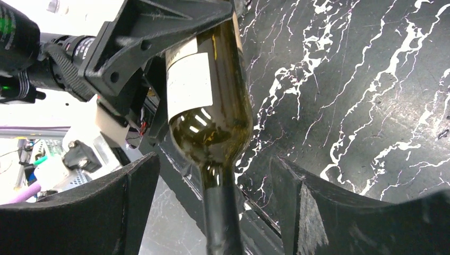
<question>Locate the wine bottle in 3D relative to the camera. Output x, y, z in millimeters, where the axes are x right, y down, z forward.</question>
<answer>(-13, -22, 175)</answer>
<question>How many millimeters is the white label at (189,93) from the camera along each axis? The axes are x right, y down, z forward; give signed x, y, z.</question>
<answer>(-28, -28, 178)</answer>
